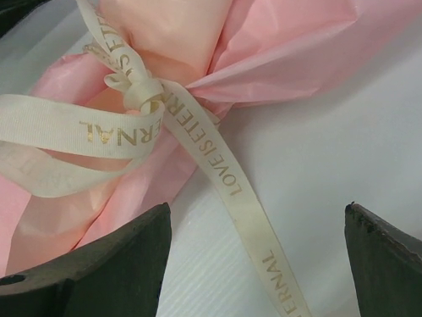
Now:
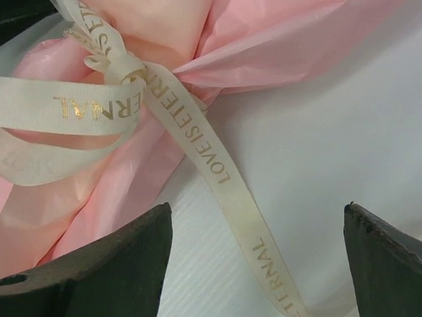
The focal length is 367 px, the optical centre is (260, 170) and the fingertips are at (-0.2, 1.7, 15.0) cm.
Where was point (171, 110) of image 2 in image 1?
[186, 127]
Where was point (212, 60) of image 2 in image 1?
[225, 76]
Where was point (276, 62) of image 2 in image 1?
[288, 77]
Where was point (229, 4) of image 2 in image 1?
[244, 23]
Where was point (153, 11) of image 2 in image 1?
[170, 28]
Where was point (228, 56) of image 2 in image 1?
[241, 72]
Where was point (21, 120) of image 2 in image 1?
[43, 138]
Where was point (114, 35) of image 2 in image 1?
[135, 57]
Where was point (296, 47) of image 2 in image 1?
[307, 64]
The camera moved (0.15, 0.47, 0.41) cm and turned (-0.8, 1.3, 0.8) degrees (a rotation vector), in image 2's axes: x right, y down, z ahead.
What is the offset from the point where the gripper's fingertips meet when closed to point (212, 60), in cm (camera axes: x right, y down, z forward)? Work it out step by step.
In image 1: (225, 76)
Lens distortion: small
With the camera's turn undone = (225, 76) rotated by (0.8, -1.3, -0.8) degrees = (215, 71)
Shift in y = 71 - 60 = 11 px
Pixels from centre = 71 - 170 = -99 px
Depth = (focal length * move down - pixels from centre * move ahead) / shift = (367 * 0.47 - (-99) * 0.41) / 11 = (172.49 - (-40.59)) / 11 = 213.08 / 11 = 19.4 cm
Right of the camera = (x - centre x) * depth / focal length = (212 - 260) * 19.4 / 367 = -2.5 cm
Down from the camera = (y - centre y) * depth / focal length = (60 - 170) * 19.4 / 367 = -5.8 cm
From the fingertips = (right, down, depth) - fingertips = (-2.5, -5.8, 19.4) - (-0.2, 1.7, 15.0) = (-2.3, -7.5, 4.4) cm
Is that point where the fingertips would close? no
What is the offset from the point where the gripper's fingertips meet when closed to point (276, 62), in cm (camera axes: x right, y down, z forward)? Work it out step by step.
In image 1: (288, 77)
Lens distortion: small
With the camera's turn undone = (288, 77) rotated by (0.8, -1.3, -0.8) degrees = (278, 71)
Shift in y = 71 - 62 = 9 px, too small to triangulate
Depth ≈ 21.1 cm
Right of the camera = (x - centre x) * depth / focal length = (276 - 260) * 21.1 / 367 = 0.9 cm
Down from the camera = (y - centre y) * depth / focal length = (62 - 170) * 21.1 / 367 = -6.2 cm
From the fingertips = (right, down, depth) - fingertips = (0.9, -6.2, 21.1) - (-0.2, 1.7, 15.0) = (1.1, -7.9, 6.1) cm
Is that point where the fingertips would close? no
